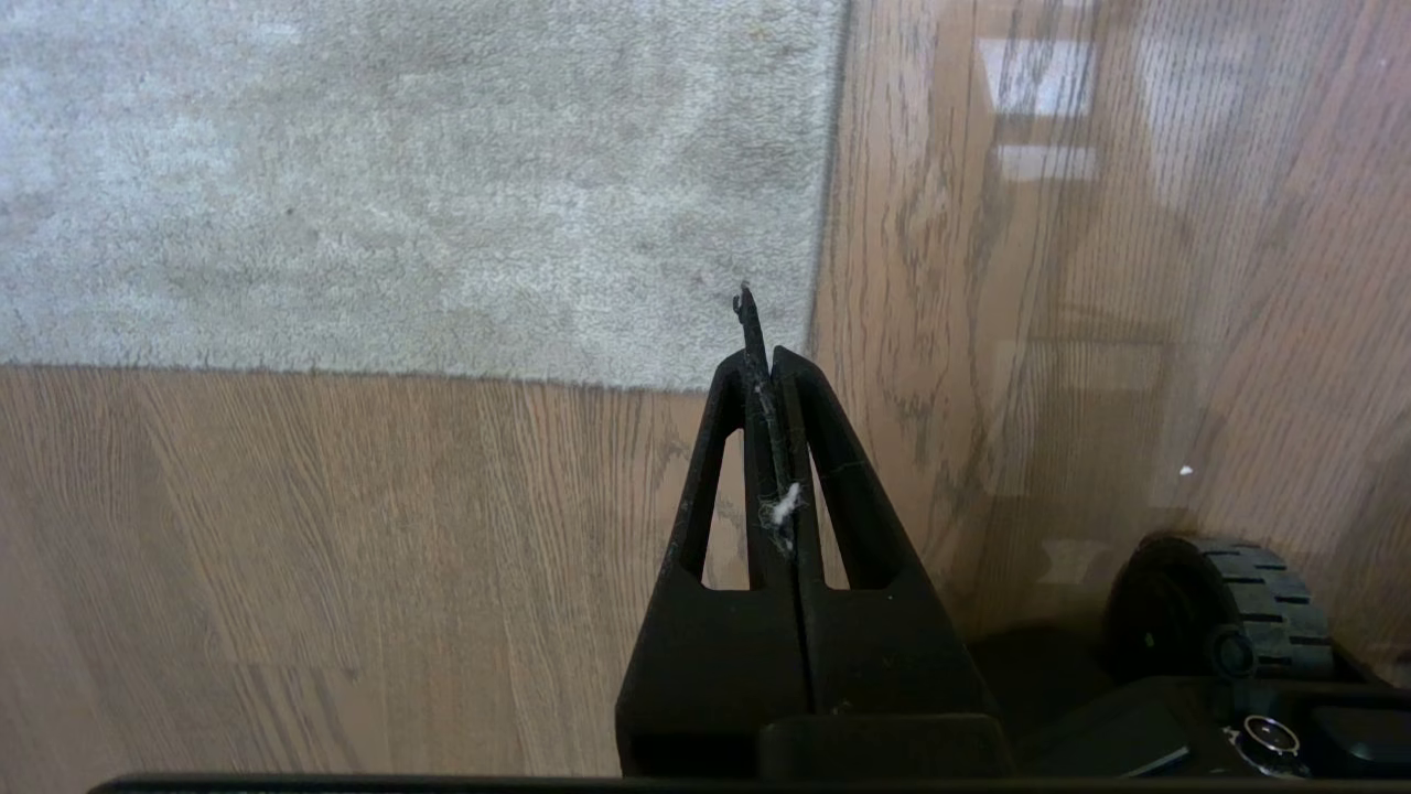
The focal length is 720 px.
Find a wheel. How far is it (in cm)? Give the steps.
Pixel: (1213, 608)
Edge pixels: (1107, 607), (1316, 607)
Size in the image = 1316 - 1107 = 209 px
Physical size ≈ 13.4 cm
Distance from the camera = focal length × physical size / size in the image = 720 × 13.4 / 209 = 46.2 cm
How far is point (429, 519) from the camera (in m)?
0.559
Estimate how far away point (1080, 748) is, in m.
0.362
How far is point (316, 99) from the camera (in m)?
0.427
